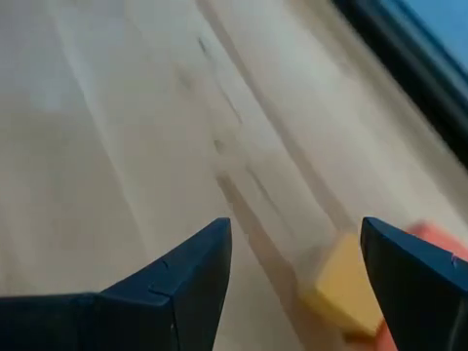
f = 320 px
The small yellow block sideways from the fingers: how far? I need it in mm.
16 mm to the right

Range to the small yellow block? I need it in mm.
125 mm

